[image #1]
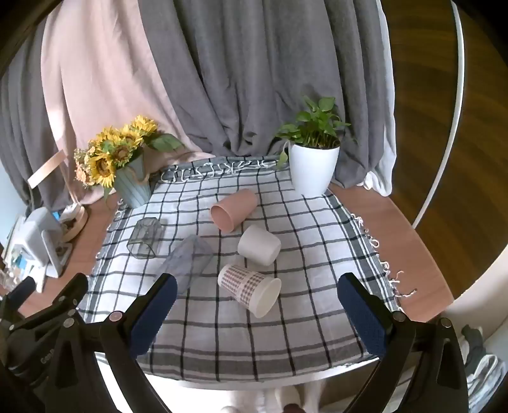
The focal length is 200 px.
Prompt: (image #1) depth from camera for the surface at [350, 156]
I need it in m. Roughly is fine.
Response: 0.52

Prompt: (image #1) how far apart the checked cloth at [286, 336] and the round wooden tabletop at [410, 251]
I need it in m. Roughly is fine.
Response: 0.37

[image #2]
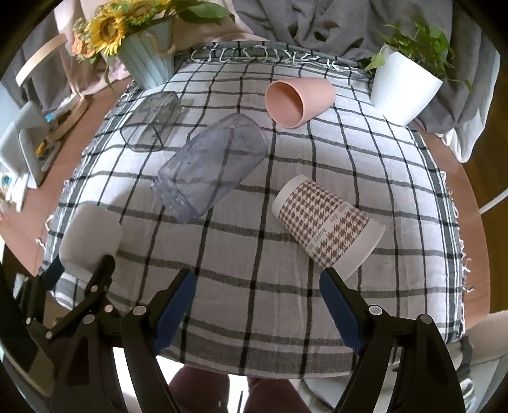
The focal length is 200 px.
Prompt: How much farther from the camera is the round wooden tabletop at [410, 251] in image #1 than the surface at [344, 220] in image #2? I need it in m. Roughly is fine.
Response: 0.23

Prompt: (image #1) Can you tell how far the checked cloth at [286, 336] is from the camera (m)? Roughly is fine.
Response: 0.28

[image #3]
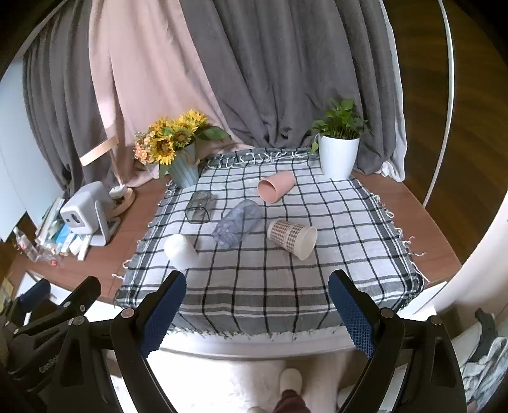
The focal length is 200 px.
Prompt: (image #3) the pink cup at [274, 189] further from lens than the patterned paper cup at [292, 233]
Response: Yes

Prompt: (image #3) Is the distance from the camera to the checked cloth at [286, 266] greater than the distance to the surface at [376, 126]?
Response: No

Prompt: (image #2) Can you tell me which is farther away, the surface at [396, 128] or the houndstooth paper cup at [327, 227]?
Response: surface at [396, 128]

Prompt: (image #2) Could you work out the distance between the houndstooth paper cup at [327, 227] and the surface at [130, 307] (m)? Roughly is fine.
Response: 0.22

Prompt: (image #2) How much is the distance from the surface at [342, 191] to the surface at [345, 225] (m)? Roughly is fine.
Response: 0.10

